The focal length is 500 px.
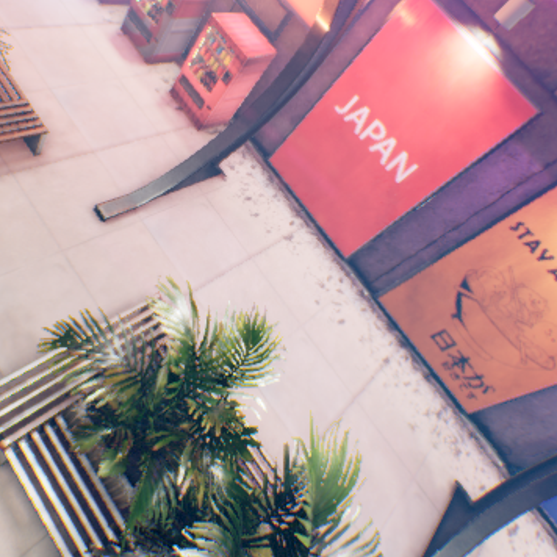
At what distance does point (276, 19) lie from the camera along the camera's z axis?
904 cm

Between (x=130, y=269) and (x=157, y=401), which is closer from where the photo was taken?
(x=157, y=401)

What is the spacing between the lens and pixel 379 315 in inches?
408

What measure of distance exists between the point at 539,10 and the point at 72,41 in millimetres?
8098

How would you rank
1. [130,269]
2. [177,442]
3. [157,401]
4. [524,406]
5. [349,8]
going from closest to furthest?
[177,442], [157,401], [349,8], [130,269], [524,406]

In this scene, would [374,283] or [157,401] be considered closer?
[157,401]

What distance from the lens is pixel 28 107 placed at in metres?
7.16

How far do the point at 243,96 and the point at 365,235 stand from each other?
374 cm

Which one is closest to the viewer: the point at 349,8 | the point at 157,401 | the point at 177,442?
the point at 177,442

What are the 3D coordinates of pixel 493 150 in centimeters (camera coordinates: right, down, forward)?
(327, -201, 782)

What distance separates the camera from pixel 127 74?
31.5ft

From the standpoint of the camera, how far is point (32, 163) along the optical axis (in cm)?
748

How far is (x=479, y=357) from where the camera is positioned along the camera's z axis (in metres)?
9.46

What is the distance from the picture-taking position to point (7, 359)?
6.12 meters

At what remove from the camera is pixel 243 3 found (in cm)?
919

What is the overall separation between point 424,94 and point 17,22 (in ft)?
24.8

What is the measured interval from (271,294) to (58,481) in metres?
4.66

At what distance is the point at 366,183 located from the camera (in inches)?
365

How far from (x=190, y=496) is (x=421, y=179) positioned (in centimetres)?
609

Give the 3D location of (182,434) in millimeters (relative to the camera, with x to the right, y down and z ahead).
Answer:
(-897, 1374, 4702)

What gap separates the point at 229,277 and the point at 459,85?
189 inches

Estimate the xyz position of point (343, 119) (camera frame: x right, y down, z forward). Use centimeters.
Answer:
(116, -295, 899)

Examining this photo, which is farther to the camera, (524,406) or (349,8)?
(524,406)
